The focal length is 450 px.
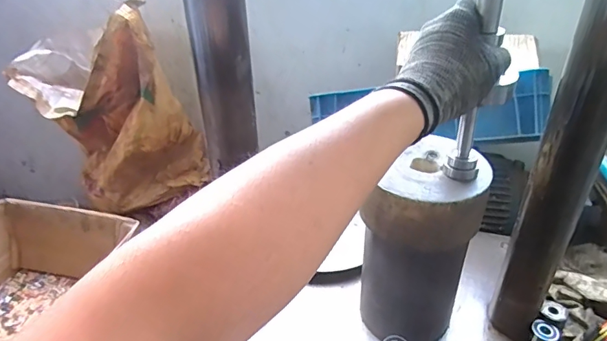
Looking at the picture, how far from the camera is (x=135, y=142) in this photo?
112.7cm

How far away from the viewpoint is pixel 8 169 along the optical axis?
5.226 feet

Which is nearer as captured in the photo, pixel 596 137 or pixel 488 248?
pixel 596 137

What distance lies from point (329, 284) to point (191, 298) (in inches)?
19.23

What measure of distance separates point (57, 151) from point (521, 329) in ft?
5.051

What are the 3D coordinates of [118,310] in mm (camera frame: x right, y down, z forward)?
(-85, 65, 216)

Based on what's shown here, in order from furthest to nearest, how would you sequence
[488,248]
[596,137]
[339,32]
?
[339,32], [488,248], [596,137]

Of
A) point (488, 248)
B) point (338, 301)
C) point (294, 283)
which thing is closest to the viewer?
point (294, 283)

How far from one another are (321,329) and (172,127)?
0.731 metres

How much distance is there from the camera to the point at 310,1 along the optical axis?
107.7cm

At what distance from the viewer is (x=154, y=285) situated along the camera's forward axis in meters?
0.225

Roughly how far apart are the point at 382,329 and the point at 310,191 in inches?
15.53

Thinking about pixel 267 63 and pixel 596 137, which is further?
pixel 267 63

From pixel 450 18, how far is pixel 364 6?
70.1 cm

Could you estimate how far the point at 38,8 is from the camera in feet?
4.331

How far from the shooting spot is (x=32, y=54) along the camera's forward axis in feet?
3.758

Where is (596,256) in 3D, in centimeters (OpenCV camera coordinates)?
(62.8, 18.5, 90.5)

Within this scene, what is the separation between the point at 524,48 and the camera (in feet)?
2.657

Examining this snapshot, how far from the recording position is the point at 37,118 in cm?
148.3

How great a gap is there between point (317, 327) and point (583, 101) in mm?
449

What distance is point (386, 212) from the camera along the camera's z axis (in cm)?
48.2

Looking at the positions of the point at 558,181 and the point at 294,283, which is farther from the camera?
the point at 558,181

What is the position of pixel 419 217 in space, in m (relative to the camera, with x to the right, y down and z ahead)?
(0.122, 0.049, 0.461)
